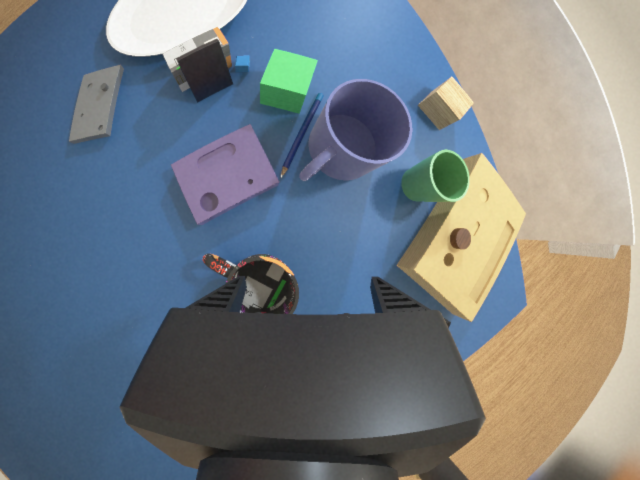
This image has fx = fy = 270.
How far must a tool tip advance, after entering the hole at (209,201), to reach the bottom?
1.1 centimeters.
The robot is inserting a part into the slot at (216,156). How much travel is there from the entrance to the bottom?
0.5 centimeters.
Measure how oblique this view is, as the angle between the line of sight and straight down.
12 deg.
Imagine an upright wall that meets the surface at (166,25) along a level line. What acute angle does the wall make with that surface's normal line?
0 deg.
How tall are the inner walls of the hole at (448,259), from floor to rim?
1.5 centimeters.
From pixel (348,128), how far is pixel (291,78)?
10.1 centimeters.
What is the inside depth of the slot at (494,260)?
0.5 centimeters.
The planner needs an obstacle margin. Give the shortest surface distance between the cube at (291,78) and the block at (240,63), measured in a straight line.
3.0 centimeters.
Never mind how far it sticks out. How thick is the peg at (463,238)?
2.7 centimeters.
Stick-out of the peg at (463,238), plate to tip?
1.3 centimeters.
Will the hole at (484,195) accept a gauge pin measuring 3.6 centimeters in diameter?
No.
